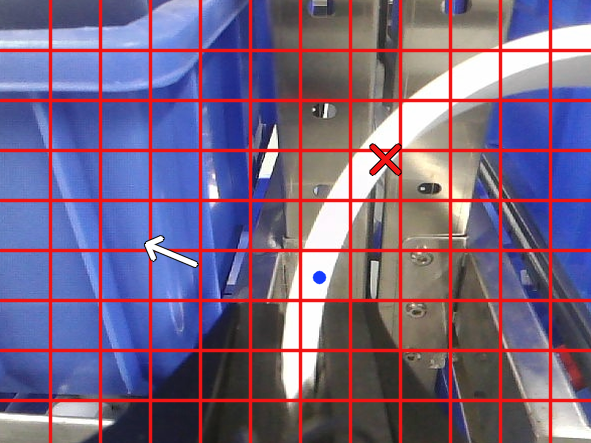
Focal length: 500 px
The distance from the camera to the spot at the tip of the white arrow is twenty-one centimetres.
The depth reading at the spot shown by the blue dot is eleven centimetres.
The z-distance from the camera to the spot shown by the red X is eleven centimetres.
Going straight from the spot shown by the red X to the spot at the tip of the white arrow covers thirteen centimetres.
